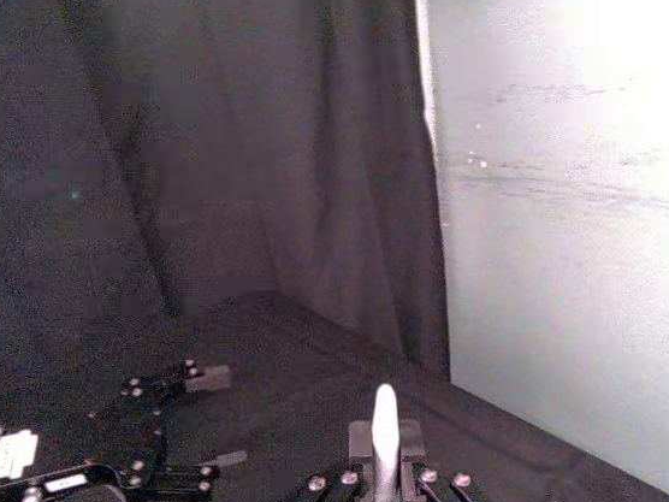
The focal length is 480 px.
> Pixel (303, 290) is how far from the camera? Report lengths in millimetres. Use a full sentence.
The z-distance from the camera to pixel (303, 290) is 872 millimetres.
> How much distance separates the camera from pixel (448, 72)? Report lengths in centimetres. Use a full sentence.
From where the picture was taken, pixel (448, 72) is about 75.6 centimetres away.
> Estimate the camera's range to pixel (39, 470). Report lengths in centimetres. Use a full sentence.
The camera sees pixel (39, 470) at a depth of 29.7 centimetres.
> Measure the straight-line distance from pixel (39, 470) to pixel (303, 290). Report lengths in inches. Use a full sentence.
The segment joining pixel (39, 470) and pixel (303, 290) has a length of 23.3 inches.
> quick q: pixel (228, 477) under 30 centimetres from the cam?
no
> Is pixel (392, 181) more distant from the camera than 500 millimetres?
yes
